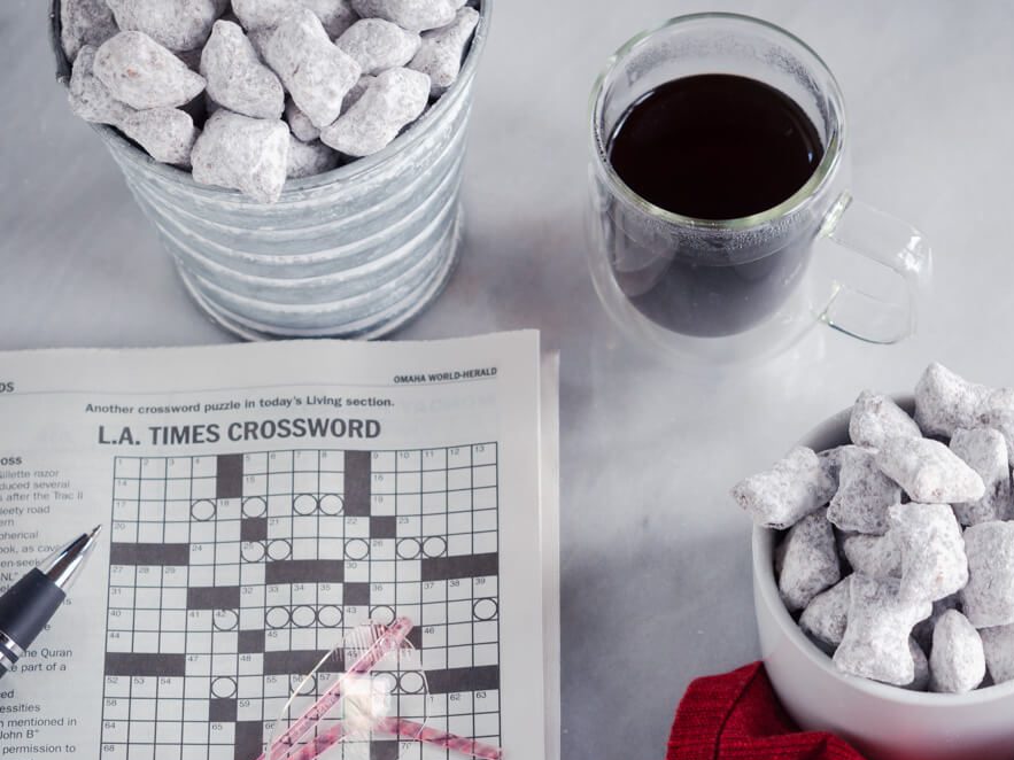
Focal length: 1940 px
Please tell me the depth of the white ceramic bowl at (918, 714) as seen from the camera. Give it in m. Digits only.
0.471
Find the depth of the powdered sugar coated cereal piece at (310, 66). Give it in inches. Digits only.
19.0
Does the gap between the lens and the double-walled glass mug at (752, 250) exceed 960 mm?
no
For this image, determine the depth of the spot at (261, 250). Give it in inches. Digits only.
20.8
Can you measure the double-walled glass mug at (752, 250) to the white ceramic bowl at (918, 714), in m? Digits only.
0.141
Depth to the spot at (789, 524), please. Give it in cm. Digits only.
48.5
